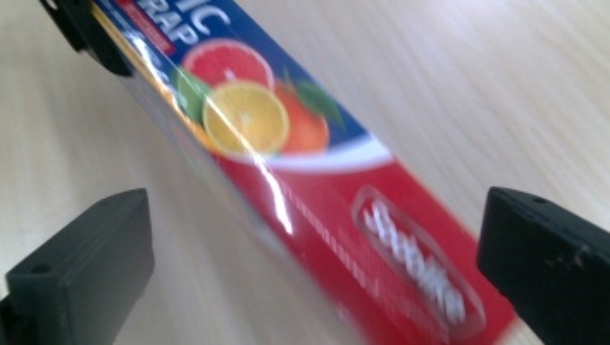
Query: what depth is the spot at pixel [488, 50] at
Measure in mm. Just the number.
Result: 343
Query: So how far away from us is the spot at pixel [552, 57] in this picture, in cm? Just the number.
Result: 34.2
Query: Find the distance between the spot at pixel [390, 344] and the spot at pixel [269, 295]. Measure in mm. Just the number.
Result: 144
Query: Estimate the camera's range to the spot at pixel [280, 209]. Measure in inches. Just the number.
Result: 5.2
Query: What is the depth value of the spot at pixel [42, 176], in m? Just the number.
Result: 0.279
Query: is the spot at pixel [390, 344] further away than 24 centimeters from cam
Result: No.
